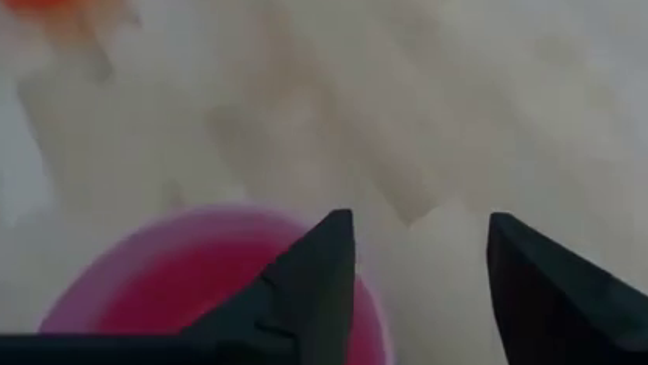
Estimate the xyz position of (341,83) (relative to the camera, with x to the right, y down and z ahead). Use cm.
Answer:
(1.6, -8.3, 42.2)

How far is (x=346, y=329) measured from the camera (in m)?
0.093

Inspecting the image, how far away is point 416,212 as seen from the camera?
0.371 meters

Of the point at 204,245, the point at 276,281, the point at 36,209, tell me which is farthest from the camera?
the point at 36,209

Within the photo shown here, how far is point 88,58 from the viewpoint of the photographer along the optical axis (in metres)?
0.485

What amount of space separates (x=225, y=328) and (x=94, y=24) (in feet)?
1.682

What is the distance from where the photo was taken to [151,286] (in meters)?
0.254

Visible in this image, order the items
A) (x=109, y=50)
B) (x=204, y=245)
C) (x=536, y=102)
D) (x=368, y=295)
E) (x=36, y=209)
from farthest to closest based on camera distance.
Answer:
(x=109, y=50) → (x=36, y=209) → (x=536, y=102) → (x=204, y=245) → (x=368, y=295)

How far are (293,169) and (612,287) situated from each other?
0.343 m

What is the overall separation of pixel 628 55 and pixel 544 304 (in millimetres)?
394

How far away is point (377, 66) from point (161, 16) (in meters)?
0.218

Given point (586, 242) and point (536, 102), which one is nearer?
point (586, 242)

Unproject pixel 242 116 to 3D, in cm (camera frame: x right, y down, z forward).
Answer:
(-6.7, -5.5, 42.9)

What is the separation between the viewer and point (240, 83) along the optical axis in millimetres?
442

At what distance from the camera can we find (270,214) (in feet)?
0.824

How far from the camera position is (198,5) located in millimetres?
484

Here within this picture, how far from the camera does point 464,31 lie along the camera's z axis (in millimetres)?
418

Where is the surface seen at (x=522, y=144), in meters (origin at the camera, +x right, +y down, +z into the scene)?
(0.151, -0.029, 0.374)

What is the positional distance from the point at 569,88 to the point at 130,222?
361mm

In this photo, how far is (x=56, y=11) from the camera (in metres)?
0.516

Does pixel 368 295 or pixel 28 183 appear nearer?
pixel 368 295
